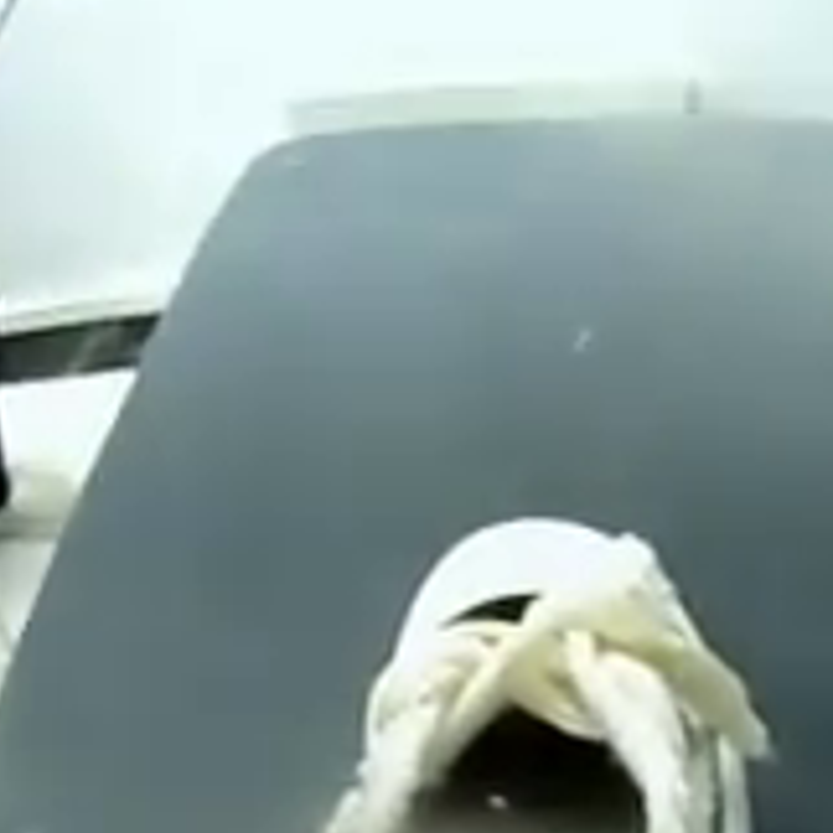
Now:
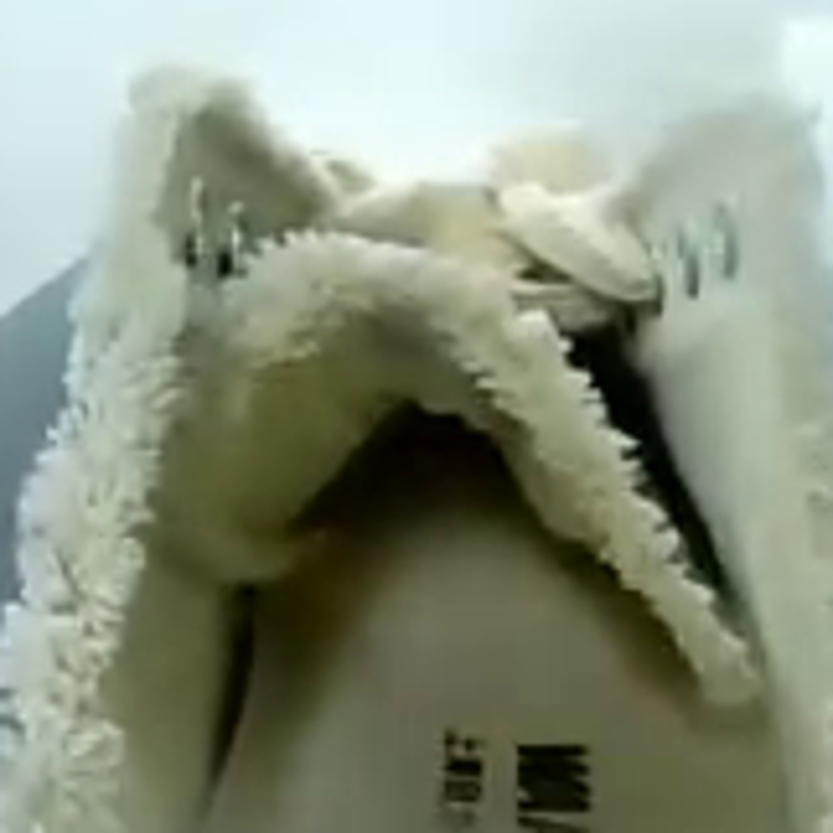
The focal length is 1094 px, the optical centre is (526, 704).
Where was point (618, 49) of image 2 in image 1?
out of view
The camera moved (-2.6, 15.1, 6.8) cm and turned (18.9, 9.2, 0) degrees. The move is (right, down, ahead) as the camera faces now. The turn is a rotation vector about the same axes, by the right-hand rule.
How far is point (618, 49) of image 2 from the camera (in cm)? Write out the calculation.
In image 1: out of view, so can't triangulate
Depth by eye ≈ 129.1 cm
